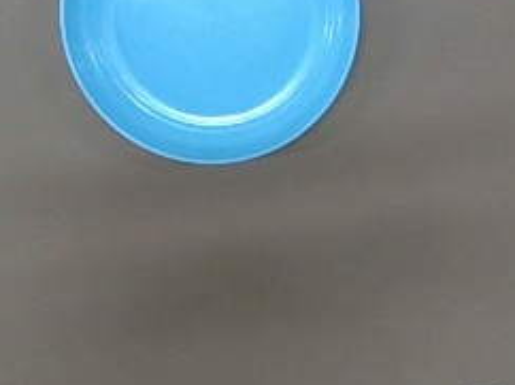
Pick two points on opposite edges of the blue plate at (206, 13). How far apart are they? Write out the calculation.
Physical size ~ 19.7 cm
Opposite edges: (60, 13), (358, 13)
Apparent size = 358 - 60 = 298 px
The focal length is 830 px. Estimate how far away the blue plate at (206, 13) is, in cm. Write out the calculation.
Depth = focal length * physical size / apparent size = 830 * 19.7 / 298 = 54.9 cm
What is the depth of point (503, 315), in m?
0.606
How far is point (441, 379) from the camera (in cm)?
61.2
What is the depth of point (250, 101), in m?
0.572
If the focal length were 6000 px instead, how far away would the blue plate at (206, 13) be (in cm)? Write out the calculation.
Depth = focal length * physical size / apparent size = 6000 * 19.7 / 298 = 396.6 cm
